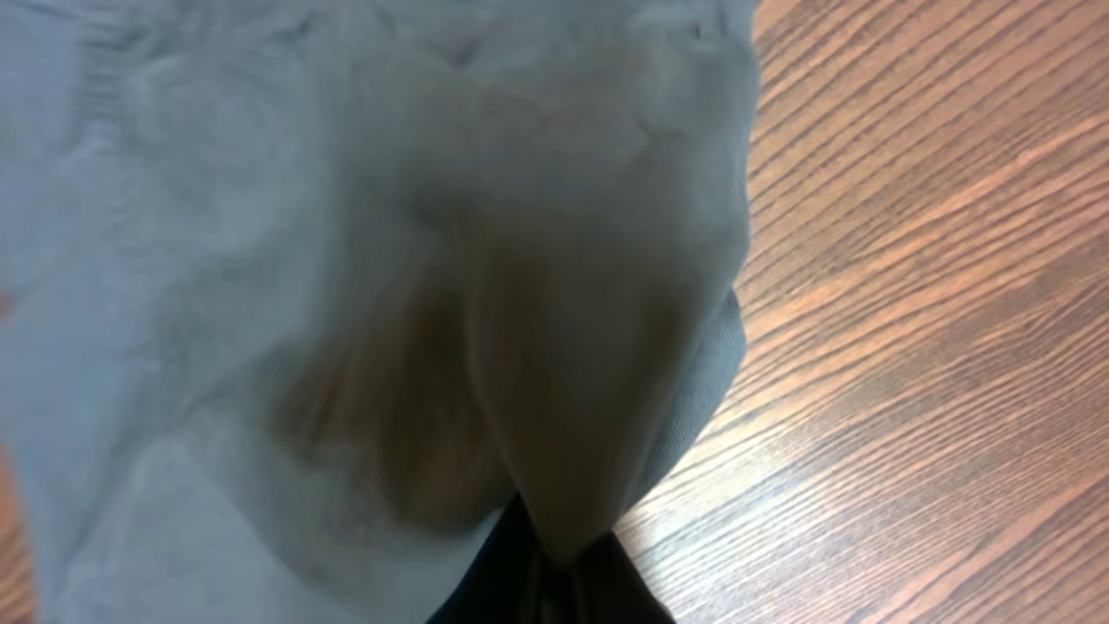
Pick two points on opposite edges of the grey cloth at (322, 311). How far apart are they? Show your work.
Actual size ≈ 31.4 cm
Endpoints: (11, 311), (737, 311)
Size in pixels = 737 - 11 = 726 px
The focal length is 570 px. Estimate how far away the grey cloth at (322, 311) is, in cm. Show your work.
Distance = focal length · actual size / size in pixels = 570 · 31.4 / 726 = 24.7 cm
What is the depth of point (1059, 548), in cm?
28.6
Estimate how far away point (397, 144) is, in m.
0.235
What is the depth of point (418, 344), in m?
0.252
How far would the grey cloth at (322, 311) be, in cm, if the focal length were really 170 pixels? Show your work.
Distance = focal length · actual size / size in pixels = 170 · 31.4 / 726 = 7.4 cm
